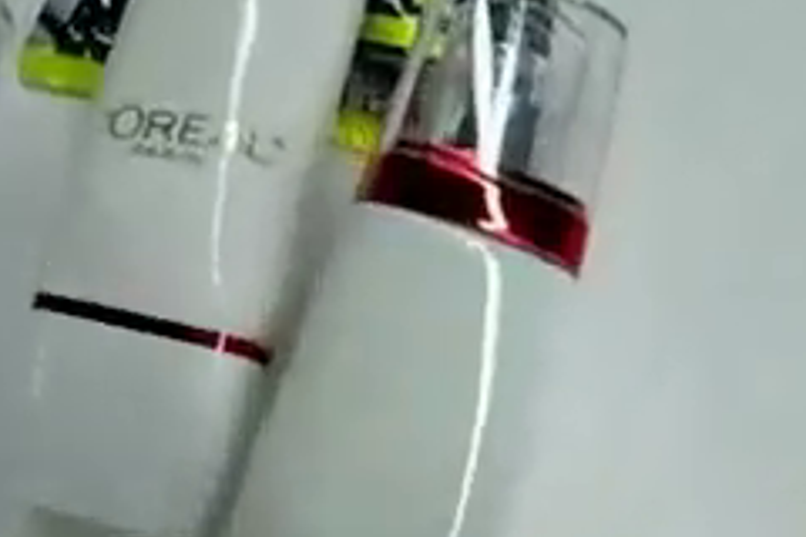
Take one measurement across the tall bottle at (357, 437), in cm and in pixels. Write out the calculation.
Physical span ≈ 3.7 cm
Opposite edges: (270, 404), (508, 496)
Span in the image = √((508 - 270)² + (496 - 404)²) = 255 px
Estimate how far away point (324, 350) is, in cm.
9.9
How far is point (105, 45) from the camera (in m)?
0.150
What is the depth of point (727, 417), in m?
0.128
